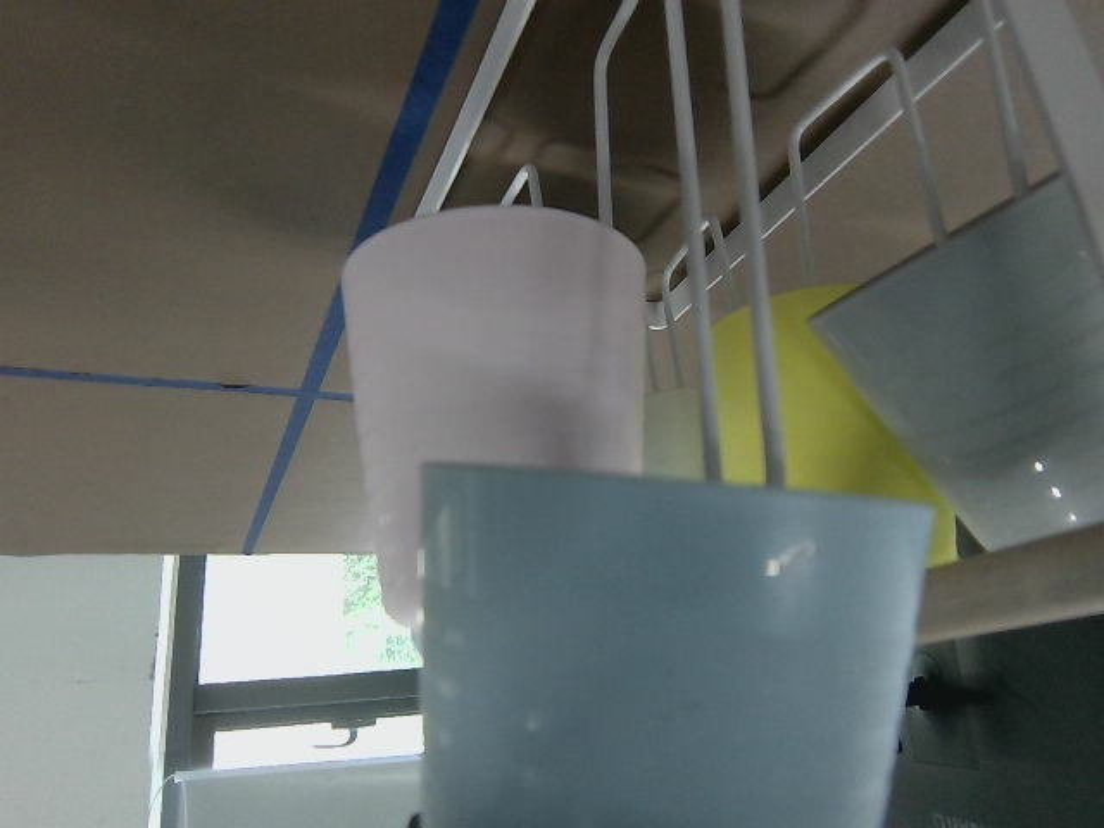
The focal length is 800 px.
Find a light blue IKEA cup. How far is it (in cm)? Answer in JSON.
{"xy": [658, 651], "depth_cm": 9.0}
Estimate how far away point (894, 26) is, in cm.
23.3
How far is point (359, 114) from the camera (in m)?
0.249
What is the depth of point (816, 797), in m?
0.093
